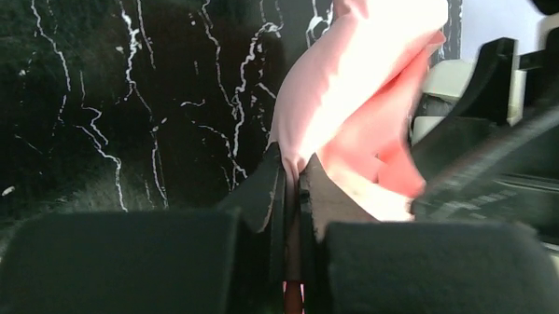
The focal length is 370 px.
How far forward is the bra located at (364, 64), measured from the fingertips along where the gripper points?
0.6 in
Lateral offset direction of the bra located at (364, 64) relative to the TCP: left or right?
right
